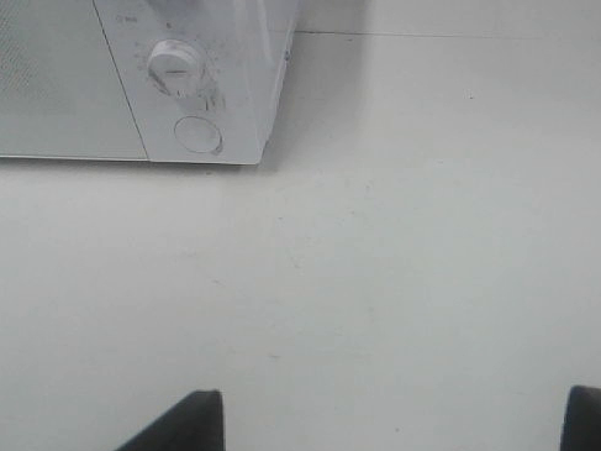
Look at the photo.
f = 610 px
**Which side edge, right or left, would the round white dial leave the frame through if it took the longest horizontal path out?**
right

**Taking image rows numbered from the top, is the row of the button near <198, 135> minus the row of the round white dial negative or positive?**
positive

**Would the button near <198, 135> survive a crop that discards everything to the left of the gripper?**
no

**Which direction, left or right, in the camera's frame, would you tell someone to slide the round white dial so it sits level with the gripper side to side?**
right

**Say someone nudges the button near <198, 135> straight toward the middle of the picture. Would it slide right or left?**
right

